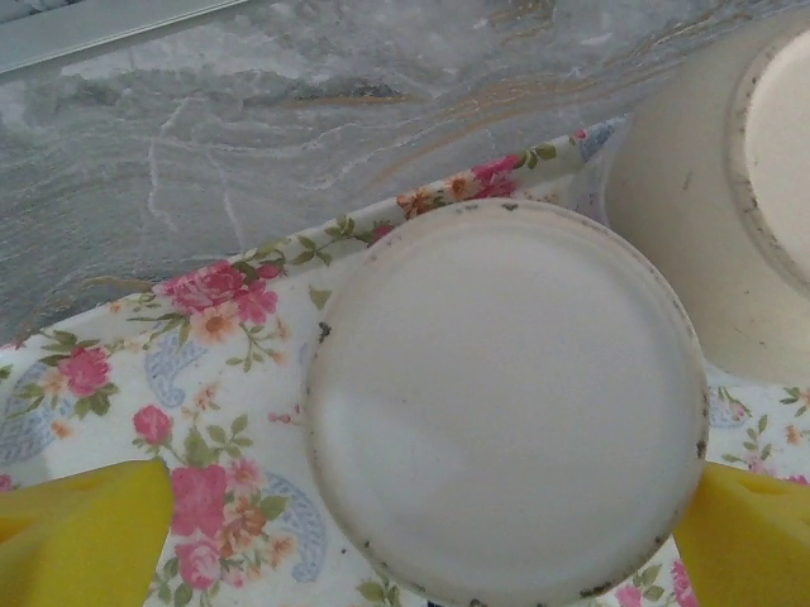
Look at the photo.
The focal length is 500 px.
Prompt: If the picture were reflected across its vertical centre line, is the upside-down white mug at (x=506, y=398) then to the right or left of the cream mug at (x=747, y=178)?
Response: right

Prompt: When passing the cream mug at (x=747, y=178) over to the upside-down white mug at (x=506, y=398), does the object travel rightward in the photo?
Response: no

